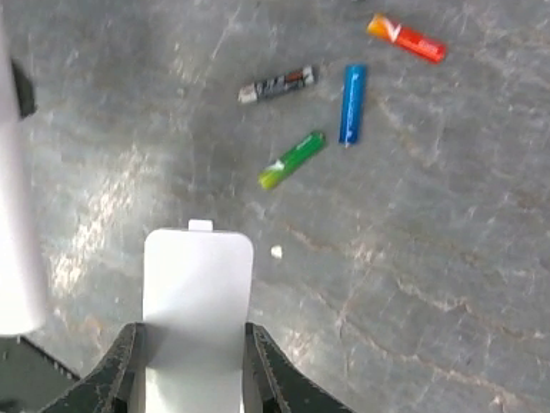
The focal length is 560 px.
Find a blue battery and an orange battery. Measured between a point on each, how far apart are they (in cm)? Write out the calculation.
Blue battery: pixel (353, 93), depth ≈ 30.7 cm
Orange battery: pixel (382, 27), depth ≈ 29.7 cm
Difference across the image ≈ 3.5 cm
Depth difference = 30.7 − 29.7 = 1.0 cm
Total distance = √(difference across the image² + depth difference²) = √(3.5² + 1.0²) = 3.6 cm
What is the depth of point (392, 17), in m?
0.304
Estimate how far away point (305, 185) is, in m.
0.331
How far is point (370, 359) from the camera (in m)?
0.342
